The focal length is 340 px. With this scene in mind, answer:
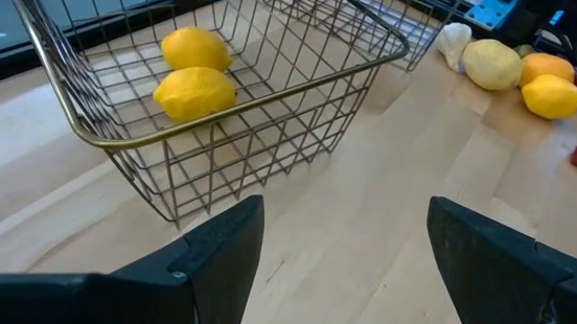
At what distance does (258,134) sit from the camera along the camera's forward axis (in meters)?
0.334

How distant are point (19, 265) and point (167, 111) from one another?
6.02 inches

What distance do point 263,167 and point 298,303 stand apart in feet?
0.365

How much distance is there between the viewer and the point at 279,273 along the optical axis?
0.824ft

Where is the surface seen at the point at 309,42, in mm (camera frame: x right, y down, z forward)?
(29, -161, 451)

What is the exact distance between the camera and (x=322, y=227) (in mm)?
279

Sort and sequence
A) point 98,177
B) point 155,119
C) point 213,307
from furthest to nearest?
1. point 155,119
2. point 98,177
3. point 213,307

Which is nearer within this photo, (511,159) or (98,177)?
(98,177)

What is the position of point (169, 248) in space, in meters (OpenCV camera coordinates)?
(-0.025, 0.018, 0.073)

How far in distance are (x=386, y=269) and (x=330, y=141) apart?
0.443ft

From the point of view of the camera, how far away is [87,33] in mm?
379

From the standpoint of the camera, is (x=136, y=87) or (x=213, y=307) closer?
(x=213, y=307)

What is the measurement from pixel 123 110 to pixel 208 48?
10.1 cm

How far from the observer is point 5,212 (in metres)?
0.260

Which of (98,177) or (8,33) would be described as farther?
(8,33)

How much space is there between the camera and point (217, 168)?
300 mm

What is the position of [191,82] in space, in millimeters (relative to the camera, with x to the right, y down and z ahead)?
(-84, -70, 302)

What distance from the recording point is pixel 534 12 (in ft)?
1.489

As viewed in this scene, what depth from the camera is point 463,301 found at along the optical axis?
0.275 feet

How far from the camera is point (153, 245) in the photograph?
0.254 meters

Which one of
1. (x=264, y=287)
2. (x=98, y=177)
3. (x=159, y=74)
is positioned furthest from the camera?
(x=159, y=74)

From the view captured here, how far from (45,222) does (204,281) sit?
0.818ft

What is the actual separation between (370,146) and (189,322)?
11.88 inches
